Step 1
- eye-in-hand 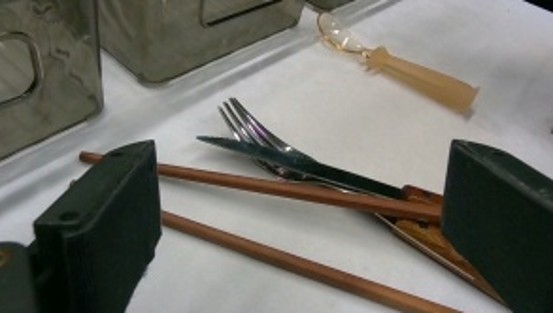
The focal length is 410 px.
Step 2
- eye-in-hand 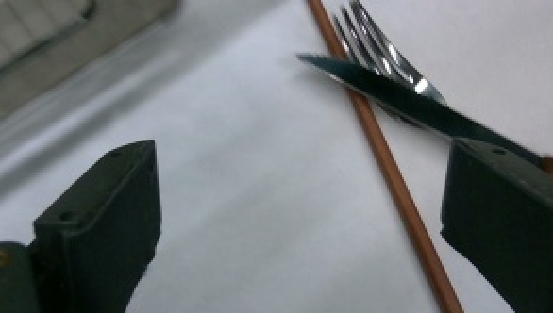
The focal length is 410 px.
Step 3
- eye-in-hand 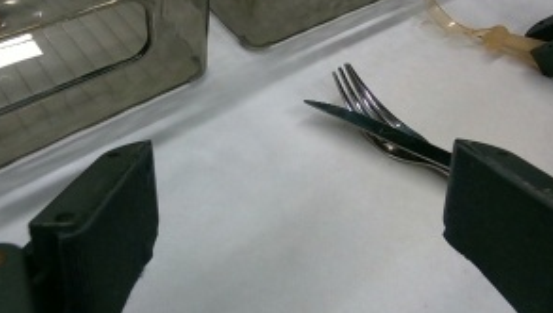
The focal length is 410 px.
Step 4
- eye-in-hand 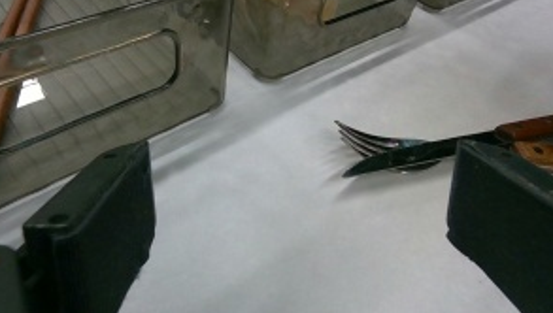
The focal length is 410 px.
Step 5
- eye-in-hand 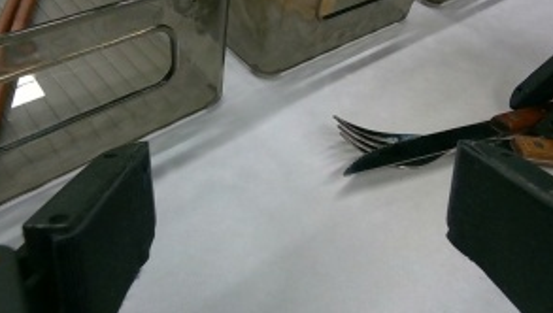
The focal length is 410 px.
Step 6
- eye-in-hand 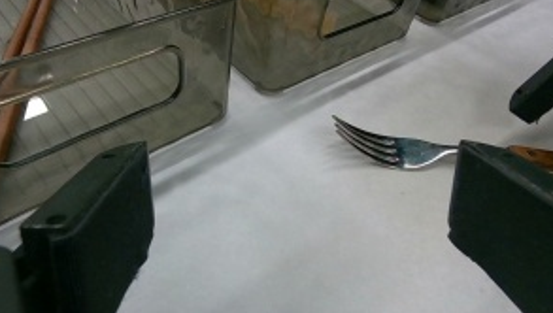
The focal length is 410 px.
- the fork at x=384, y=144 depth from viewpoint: 0.233 m
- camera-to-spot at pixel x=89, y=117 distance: 0.219 m
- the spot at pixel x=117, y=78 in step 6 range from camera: 0.239 m
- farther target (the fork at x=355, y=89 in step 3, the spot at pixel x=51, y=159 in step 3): the fork at x=355, y=89 in step 3
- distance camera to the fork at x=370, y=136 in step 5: 0.219 m
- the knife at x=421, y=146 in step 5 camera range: 0.212 m
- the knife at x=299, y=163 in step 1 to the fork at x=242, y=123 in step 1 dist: 0.041 m
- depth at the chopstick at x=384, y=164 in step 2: 0.166 m
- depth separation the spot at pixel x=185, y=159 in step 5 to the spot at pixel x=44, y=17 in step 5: 0.050 m
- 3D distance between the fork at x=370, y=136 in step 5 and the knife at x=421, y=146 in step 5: 0.026 m
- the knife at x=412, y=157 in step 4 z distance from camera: 0.210 m
